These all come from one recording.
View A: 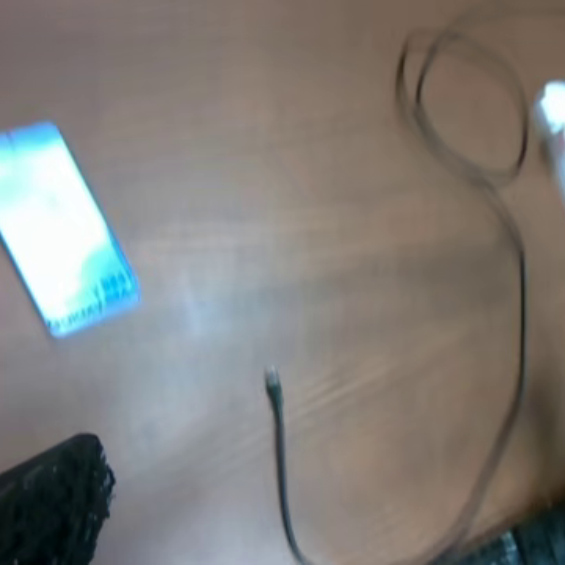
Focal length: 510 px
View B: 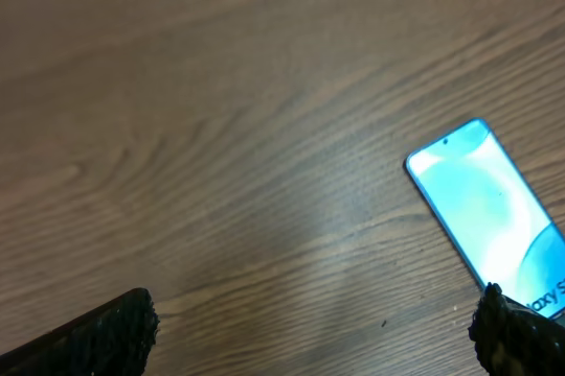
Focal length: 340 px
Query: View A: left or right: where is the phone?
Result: left
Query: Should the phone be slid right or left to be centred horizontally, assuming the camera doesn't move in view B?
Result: left
